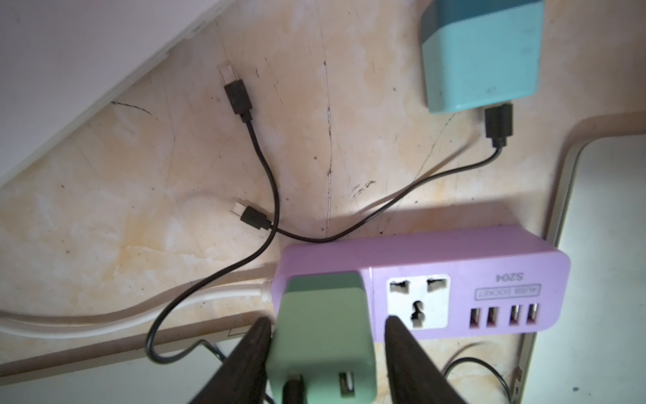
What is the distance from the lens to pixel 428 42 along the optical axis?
10.4 centimetres

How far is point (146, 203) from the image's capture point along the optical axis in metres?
0.15

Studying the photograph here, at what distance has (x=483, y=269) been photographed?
11.9 cm

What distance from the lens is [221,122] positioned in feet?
0.43

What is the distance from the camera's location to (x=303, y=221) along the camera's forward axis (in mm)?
148

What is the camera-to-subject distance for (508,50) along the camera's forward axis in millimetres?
93

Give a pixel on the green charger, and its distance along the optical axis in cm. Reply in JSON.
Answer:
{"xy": [321, 355], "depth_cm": 8.1}

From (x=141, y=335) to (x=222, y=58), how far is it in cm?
19.9

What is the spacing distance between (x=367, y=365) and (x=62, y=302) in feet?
0.77

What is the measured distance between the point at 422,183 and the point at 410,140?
0.03 meters

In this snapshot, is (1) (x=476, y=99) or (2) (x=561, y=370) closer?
(1) (x=476, y=99)

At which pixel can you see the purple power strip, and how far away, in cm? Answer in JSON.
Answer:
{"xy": [455, 255], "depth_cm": 12.2}

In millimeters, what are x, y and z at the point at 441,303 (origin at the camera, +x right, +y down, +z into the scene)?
(65, 52, 126)

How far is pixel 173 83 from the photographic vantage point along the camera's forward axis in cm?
12.6

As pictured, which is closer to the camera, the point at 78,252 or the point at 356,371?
the point at 356,371

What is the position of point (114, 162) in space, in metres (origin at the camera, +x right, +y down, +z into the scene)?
(-0.128, -0.023, 0.141)

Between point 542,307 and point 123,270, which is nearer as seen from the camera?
point 542,307

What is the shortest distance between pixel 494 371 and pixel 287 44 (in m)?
0.25

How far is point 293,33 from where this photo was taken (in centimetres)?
11.7
